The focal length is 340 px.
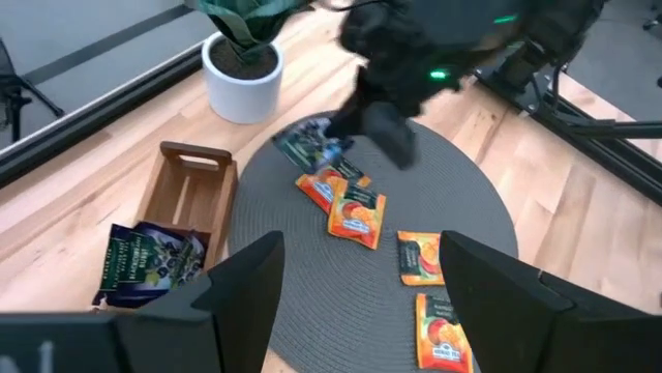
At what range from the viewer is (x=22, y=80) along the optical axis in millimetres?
1280

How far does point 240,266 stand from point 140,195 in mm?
347

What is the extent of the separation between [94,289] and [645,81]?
10.727 ft

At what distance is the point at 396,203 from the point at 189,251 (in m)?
0.254

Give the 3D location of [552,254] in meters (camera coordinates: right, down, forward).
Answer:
(0.302, 0.089, 0.458)

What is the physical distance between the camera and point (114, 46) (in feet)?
4.802

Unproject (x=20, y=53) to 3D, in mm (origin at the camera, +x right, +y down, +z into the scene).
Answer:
(-1261, -547, 1336)

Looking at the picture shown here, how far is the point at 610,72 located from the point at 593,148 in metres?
2.388

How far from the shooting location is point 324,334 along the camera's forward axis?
34.3cm

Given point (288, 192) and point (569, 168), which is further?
point (569, 168)

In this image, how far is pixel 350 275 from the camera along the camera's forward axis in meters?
0.379

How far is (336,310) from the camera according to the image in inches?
14.06

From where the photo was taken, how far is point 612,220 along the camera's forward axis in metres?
0.518

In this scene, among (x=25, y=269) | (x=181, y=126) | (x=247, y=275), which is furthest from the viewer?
(x=181, y=126)

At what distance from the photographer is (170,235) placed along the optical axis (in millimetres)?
305

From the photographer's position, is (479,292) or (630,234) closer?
(479,292)

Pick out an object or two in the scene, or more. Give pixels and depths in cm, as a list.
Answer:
- wooden tray (191, 192): 37.2 cm

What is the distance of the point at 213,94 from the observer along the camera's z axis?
410 mm
